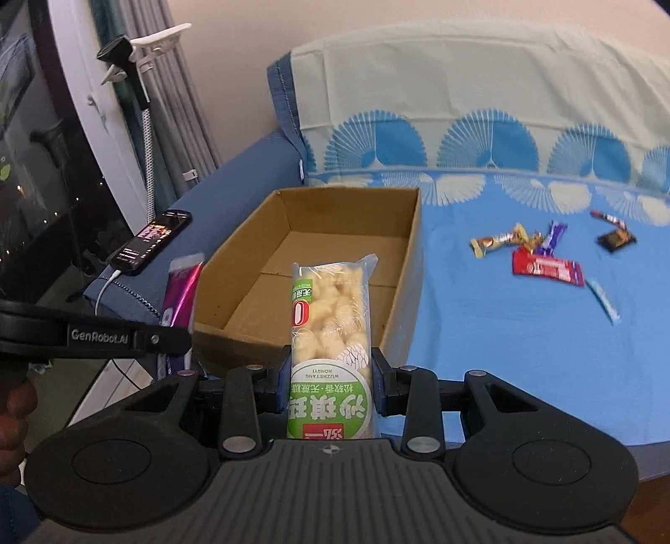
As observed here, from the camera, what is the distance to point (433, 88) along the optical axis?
640 millimetres

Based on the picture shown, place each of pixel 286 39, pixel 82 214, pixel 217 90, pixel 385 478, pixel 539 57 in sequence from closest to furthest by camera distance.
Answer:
pixel 385 478, pixel 539 57, pixel 286 39, pixel 217 90, pixel 82 214

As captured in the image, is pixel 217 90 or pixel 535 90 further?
pixel 217 90

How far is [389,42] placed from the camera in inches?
24.01

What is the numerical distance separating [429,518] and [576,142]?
89.8 cm

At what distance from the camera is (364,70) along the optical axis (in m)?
0.669

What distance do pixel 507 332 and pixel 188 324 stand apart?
1.335 feet

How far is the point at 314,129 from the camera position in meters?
0.787

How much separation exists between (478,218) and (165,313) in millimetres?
617

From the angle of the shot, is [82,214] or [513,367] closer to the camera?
[513,367]

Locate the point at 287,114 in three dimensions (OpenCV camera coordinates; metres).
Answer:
(-0.126, -0.468, 0.791)

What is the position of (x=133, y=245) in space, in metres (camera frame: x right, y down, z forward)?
(-0.336, -0.059, 0.454)

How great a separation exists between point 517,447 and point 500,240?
556mm

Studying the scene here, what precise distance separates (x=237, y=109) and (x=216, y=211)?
702 millimetres

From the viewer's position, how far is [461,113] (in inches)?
25.63

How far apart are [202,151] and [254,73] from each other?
1.211 feet

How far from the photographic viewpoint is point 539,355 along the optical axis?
14.02 inches

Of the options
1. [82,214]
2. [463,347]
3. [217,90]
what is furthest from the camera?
[82,214]

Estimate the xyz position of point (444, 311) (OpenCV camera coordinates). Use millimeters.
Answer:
(171, 48, 457)

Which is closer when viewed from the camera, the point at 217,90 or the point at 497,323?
the point at 497,323

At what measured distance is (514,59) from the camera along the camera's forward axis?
1.716ft

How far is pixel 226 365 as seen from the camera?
1.281ft

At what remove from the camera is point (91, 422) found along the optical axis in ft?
0.169
